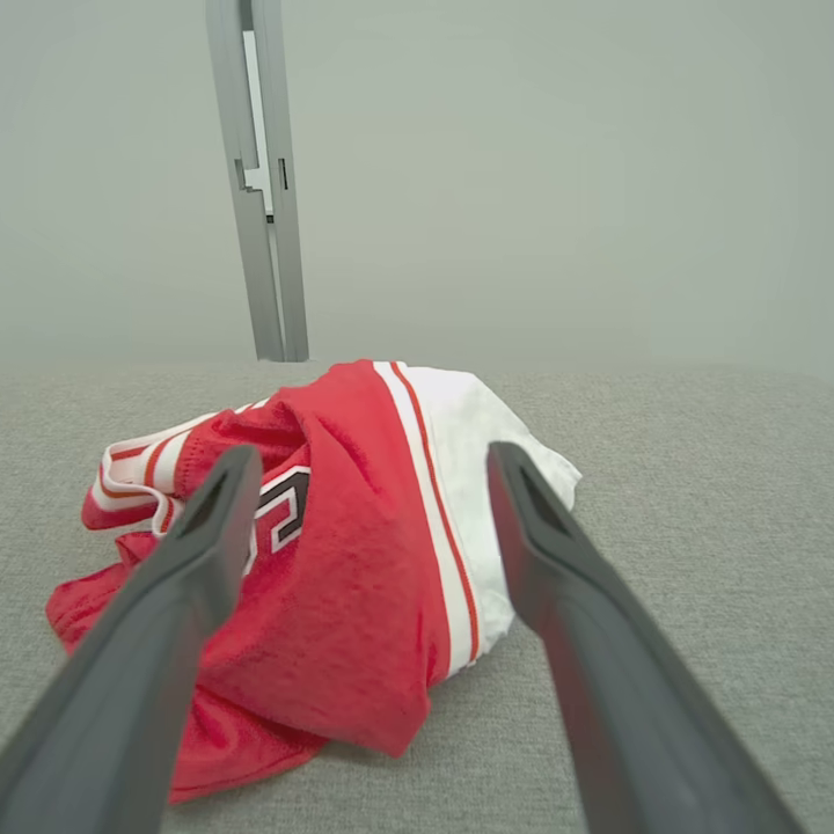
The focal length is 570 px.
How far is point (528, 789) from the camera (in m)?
0.190
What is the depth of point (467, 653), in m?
0.198
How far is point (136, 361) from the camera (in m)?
0.799
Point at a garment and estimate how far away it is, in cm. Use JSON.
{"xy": [375, 609], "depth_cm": 18.5}
